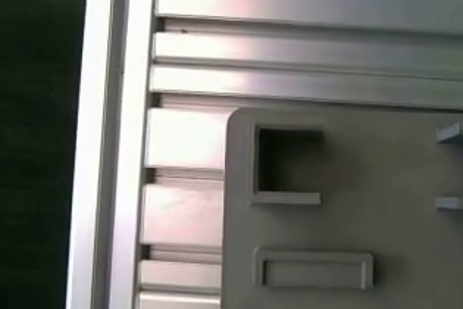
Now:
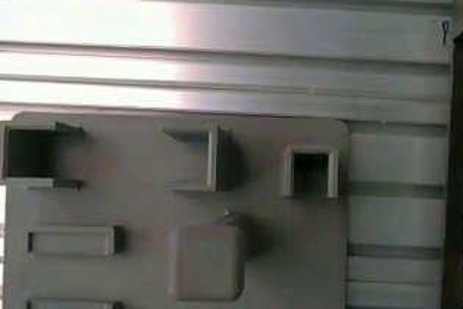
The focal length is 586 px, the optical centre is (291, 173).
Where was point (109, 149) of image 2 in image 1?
[358, 155]
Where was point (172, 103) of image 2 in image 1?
[432, 99]
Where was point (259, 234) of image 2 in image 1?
out of view
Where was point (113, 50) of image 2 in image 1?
[357, 32]
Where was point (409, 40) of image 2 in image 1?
out of view
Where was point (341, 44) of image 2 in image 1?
out of view
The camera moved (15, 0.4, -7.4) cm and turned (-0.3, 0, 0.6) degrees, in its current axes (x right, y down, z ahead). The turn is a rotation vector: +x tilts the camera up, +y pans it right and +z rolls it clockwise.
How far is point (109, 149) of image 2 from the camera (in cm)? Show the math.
Match in image 1: (358, 155)
Lens distortion: small
Without the rotation = (358, 155) rotated by (0.3, 0, -0.6) degrees = (358, 151)
Parallax in x = 358 - 109 = 249 px
Pixels from centre = 358 - 291 = 67 px
Depth = (focal length * move right - pixels from centre * move ahead) / parallax = (586 * 15 - 67 * (-7.4)) / 249 = (8790 - (-495.8)) / 249 = 9285.8 / 249 = 37.3 cm
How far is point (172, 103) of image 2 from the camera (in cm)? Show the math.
Match in image 1: (432, 99)
Lens distortion: small
Without the rotation = (432, 99) rotated by (0.3, 0, -0.6) degrees = (431, 94)
Parallax in x = 431 - 172 = 259 px
Pixels from centre = 431 - 291 = 140 px
Depth = (focal length * move right - pixels from centre * move ahead) / parallax = (586 * 15 - 140 * (-7.4)) / 259 = (8790 - (-1036)) / 259 = 9826 / 259 = 37.9 cm
